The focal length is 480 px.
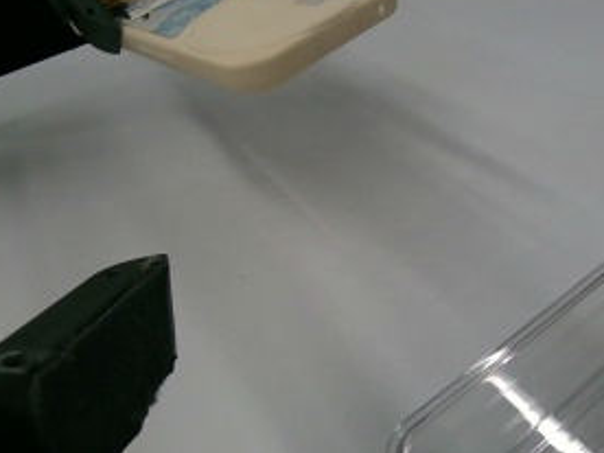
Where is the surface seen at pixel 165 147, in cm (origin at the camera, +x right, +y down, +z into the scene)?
(-9.6, -5.6, 35.0)

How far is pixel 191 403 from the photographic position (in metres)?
0.204

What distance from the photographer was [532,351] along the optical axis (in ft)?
0.578

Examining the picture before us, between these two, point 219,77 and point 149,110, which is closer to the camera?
point 219,77

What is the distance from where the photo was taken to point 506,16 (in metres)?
0.353

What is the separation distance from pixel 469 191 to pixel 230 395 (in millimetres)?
152

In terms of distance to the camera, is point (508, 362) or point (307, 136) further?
point (307, 136)

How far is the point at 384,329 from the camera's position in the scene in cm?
20.2

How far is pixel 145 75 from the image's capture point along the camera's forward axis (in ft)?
1.462

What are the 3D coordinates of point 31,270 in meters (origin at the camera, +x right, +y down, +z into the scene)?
(-0.158, 0.026, 0.297)

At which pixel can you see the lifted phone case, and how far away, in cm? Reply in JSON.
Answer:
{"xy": [263, 27], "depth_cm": 17.2}

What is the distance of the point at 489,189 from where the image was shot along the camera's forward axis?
0.239 metres

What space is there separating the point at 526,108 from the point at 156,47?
0.208 m

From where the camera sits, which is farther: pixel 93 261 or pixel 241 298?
pixel 93 261

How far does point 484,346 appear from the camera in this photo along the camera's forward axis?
18.3 centimetres

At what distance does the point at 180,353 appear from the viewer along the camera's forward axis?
0.224 metres

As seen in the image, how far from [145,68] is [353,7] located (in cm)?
33.5

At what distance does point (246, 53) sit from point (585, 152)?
7.30 inches
